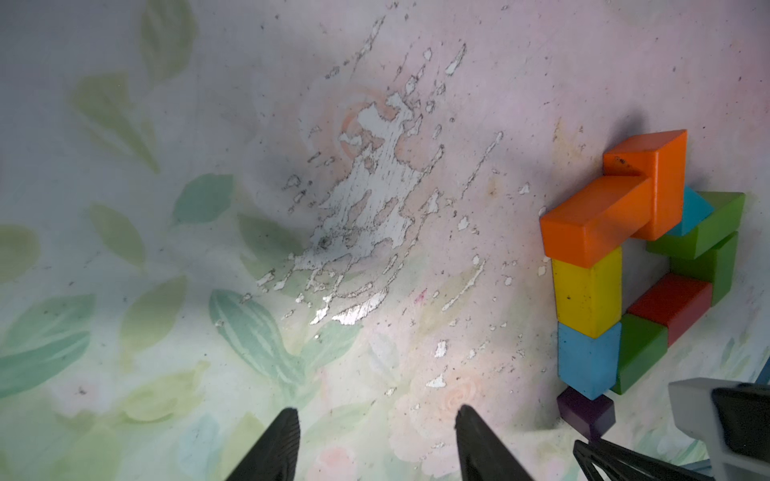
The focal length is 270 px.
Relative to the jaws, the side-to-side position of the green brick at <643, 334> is 8.8 in to the right.
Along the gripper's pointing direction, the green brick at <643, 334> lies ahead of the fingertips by 4.4 in.
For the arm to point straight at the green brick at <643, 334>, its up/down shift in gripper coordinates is 2.9 in down.
